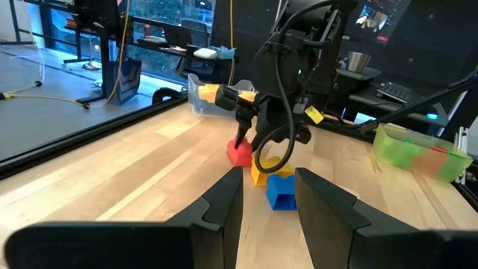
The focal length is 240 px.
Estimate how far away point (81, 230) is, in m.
0.035
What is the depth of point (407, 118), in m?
0.883
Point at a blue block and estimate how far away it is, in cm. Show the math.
Pixel: (281, 186)
Edges: (281, 177), (281, 209)
Span in the image = 209 − 177 = 32 px
Real span ≈ 4.8 cm
Depth = focal length × real span / span in the image = 240 × 4.8 / 32 = 36.0 cm
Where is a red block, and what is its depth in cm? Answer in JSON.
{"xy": [240, 155], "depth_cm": 44.6}
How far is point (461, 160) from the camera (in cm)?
54.0
